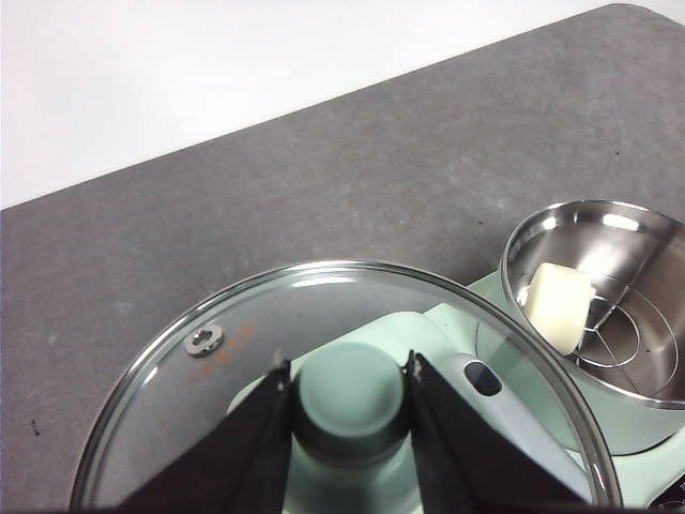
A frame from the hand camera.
please estimate depth for pixel (75, 261)
Answer: 49.3 cm
How far off is pixel (315, 61) from the smooth bun at (559, 304)?
Answer: 45.2 cm
Please tell me the depth of pixel (667, 376) as seen from the camera.
Answer: 34.8 cm
From where this photo was taken, how far away is pixel (315, 61)?
Answer: 62.6 cm
